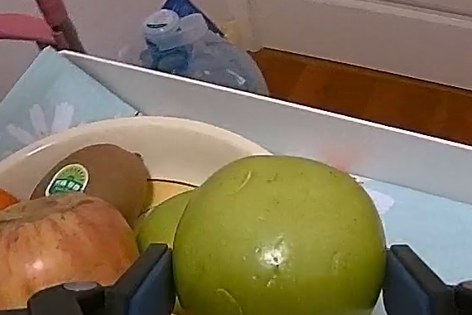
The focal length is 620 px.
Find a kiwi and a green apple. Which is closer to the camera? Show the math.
Kiwi: pixel (102, 171), depth ≈ 27.6 cm
Green apple: pixel (281, 242), depth ≈ 11.9 cm
Comparison: 11.9 < 27.6
Closer: green apple
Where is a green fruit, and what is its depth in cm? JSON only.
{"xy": [157, 227], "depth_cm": 23.6}
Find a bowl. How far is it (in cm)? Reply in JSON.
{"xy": [180, 152], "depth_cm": 30.1}
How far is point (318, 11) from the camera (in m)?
1.423
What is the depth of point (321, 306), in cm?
11.9
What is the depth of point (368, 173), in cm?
29.8
